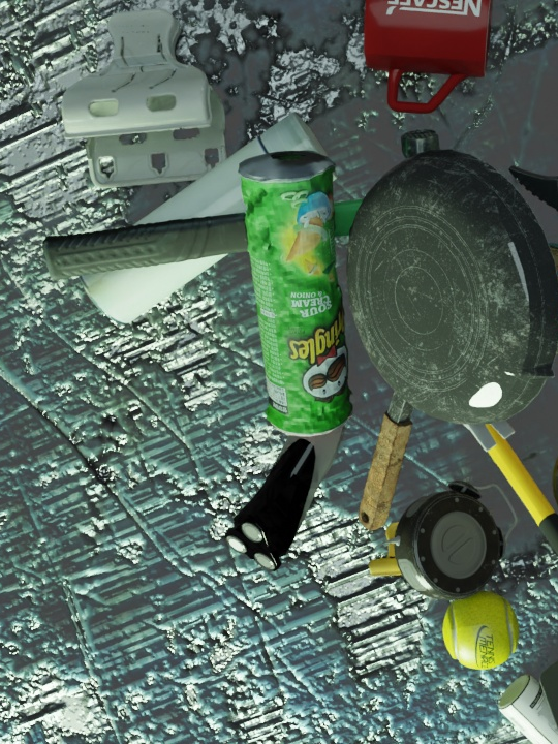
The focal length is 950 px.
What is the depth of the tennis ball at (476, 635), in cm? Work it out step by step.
Edge pixels: (482, 591), (482, 669)
Physical span across the view ≈ 6.7 cm
Span in the image = 669 - 591 = 78 px
Depth = focal length * physical span / span in the image = 950 * 6.7 / 78 = 81.6 cm
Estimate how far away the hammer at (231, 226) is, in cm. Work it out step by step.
Edge pixels: (46, 264), (438, 149)
Physical span across the view ≈ 33.1 cm
Span in the image = sqrt((438 - 46)^2 + (264 - 149)^2) = 409 px
Depth = focal length * physical span / span in the image = 950 * 33.1 / 409 = 76.9 cm
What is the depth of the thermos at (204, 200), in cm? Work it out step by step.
Edge pixels: (92, 303), (317, 139)
Physical span across the view ≈ 23.6 cm
Span in the image = sqrt((317 - 92)^2 + (303 - 139)^2) = 278 px
Depth = focal length * physical span / span in the image = 950 * 23.6 / 278 = 80.6 cm
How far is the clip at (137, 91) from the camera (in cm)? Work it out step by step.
Edge pixels: (144, 10), (144, 185)
Physical span across the view ≈ 14.7 cm
Span in the image = 185 - 10 = 175 px
Depth = focal length * physical span / span in the image = 950 * 14.7 / 175 = 79.8 cm
